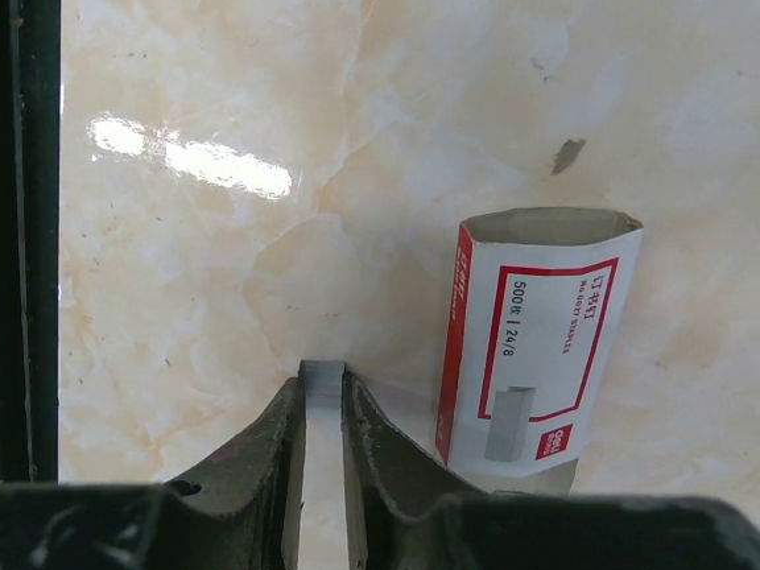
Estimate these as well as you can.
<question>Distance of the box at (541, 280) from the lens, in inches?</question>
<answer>4.2 in</answer>
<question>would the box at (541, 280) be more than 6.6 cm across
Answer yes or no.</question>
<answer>No</answer>
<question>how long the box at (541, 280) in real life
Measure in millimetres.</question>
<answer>70 mm</answer>
